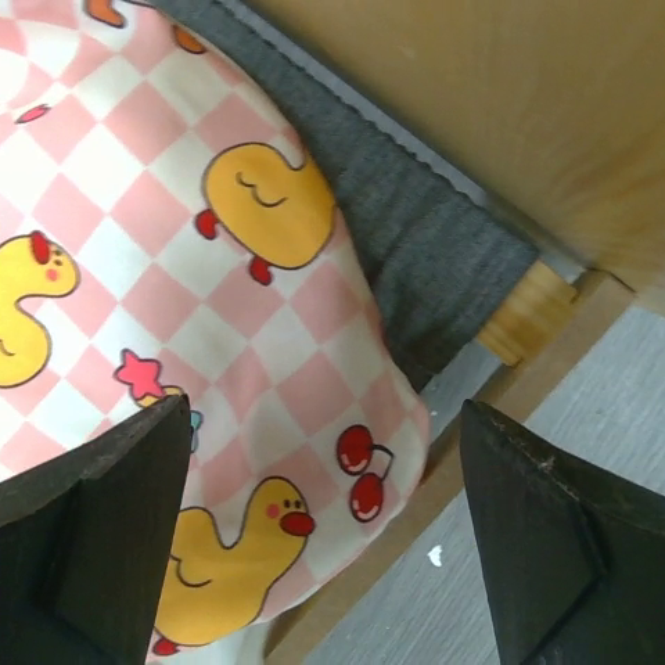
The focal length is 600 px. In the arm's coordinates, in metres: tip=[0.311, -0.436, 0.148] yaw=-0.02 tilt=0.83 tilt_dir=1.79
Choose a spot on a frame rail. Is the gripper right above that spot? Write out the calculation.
Frame rail: at (557, 331)
Where the gripper would land: (323, 408)
Error right in the picture ≈ 0.059 m
Error up in the picture ≈ 0.018 m
Picture right, in the arm's axes = (cos(yaw), sin(yaw)) = (cos(-0.02), sin(-0.02)) = (1.000, -0.020)
Picture up, in the arm's axes = (-sin(yaw), cos(yaw)) = (0.020, 1.000)
Move = error right * picture right + error up * picture up = 0.059 * (1.000, -0.020) + 0.018 * (0.020, 1.000) = (0.059, 0.017) m
New position = tip + move = (0.311, -0.436) + (0.059, 0.017) = (0.370, -0.419) m
Distance to move = sqrt(0.059^2 + 0.017^2) = 0.061 m
Lined up (within 0.02 m)? 0.061 >= 0.02, so no
